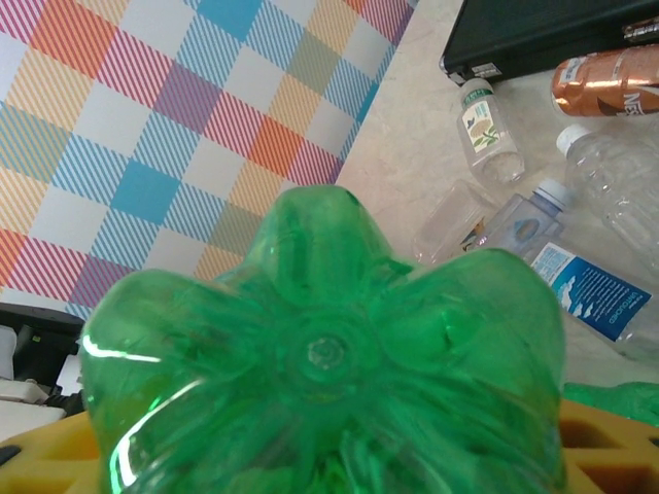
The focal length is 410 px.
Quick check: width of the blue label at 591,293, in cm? The blue label at 591,293: about 4.0 centimetres.
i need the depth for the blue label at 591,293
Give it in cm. Estimated at 30.2 centimetres.
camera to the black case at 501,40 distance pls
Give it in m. I'd estimate 0.457 metres.
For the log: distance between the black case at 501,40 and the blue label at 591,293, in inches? Best guess: 12.3 inches.
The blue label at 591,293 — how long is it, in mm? 85 millimetres end to end.
